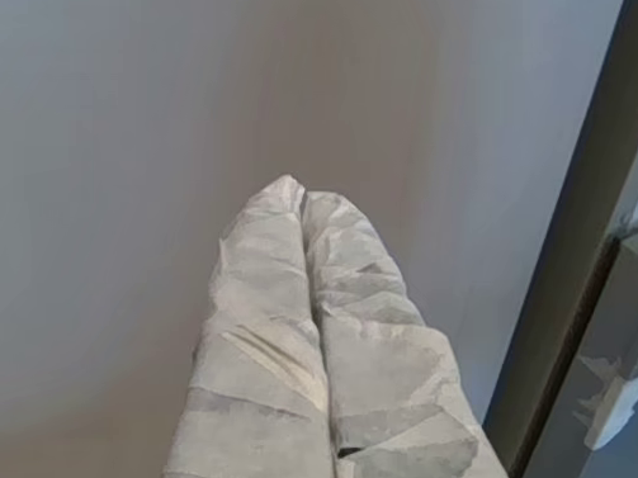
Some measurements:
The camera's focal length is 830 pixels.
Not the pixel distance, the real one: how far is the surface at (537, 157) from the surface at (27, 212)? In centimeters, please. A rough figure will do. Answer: 33
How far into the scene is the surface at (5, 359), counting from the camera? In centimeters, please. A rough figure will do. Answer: 39
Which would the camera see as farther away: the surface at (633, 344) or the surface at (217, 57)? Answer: surface at (633, 344)
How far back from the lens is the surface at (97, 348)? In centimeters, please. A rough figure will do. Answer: 43
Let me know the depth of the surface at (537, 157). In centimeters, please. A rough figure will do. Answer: 55
